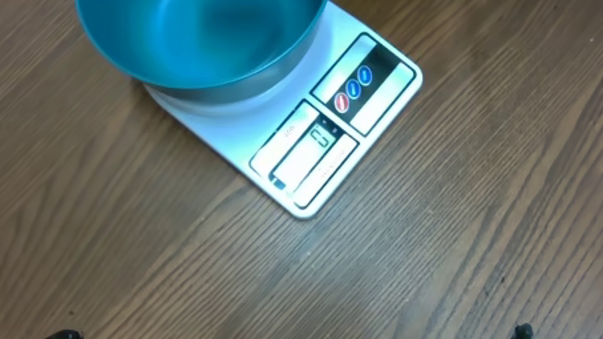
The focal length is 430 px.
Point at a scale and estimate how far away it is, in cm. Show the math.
Pixel: (295, 134)
Opposite edges: (224, 159), (346, 13)
Size in pixels = √((346 - 224)² + (159 - 13)²) = 190 px
Real size ≈ 15.1 cm
Depth = focal length · real size / size in pixels = 430 · 15.1 / 190 = 34.2 cm
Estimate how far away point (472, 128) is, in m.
0.34
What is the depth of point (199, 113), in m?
0.33
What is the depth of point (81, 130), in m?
0.36
